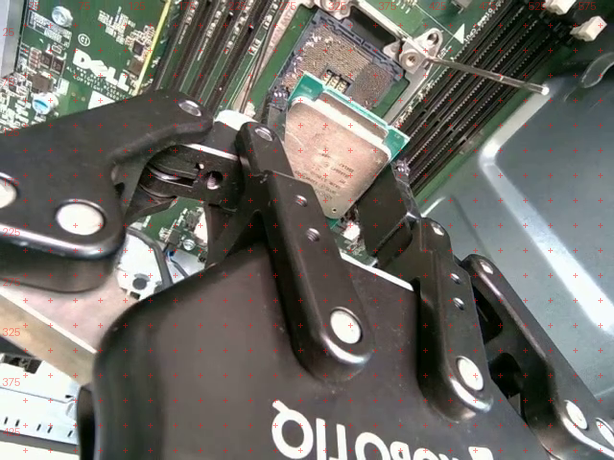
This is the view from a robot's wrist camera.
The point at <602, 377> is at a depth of 121 millimetres.
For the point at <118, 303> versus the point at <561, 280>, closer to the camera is the point at <118, 303>.
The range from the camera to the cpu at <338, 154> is 146 millimetres.
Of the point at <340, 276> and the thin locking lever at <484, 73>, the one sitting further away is the thin locking lever at <484, 73>.
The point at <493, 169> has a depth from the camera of 203 millimetres.
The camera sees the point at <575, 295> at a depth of 139 millimetres.
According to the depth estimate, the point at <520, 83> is 129 millimetres from the camera.
